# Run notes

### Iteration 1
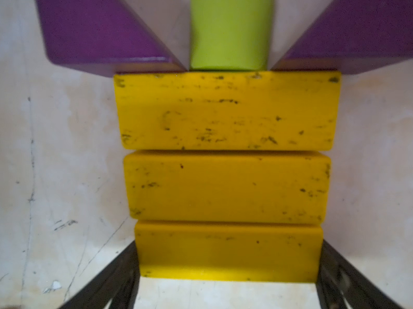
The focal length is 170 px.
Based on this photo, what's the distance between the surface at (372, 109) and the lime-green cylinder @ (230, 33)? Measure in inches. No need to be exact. Around 3 inches

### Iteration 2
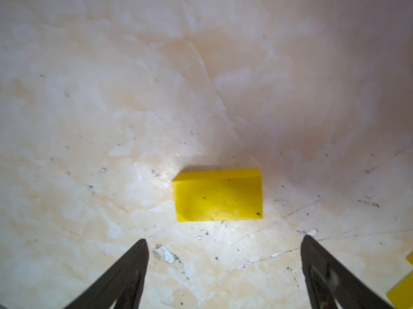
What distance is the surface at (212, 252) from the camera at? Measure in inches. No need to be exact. Around 6 inches

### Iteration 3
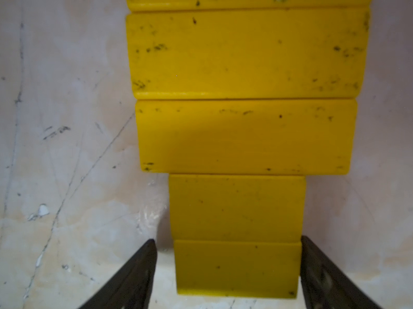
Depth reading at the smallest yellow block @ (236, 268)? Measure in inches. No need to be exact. Around 3 inches
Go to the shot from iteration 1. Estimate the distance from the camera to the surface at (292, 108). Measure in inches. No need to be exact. Around 3 inches
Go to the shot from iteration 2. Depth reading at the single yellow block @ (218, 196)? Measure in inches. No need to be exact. Around 5 inches
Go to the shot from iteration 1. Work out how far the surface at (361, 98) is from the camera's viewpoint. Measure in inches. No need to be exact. Around 3 inches
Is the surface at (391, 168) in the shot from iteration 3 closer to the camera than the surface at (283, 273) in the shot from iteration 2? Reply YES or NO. YES
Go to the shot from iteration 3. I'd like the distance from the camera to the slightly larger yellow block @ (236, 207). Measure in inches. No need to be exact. Around 3 inches
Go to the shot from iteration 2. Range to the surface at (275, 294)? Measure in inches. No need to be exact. Around 6 inches
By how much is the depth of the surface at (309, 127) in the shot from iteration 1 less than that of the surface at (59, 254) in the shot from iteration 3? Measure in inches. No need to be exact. 2 inches
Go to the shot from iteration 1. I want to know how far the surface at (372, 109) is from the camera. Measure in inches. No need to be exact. Around 3 inches
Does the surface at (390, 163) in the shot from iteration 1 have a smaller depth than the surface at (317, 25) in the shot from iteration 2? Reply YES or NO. YES
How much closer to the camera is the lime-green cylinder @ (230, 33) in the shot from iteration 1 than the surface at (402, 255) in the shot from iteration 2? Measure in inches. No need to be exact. 2 inches
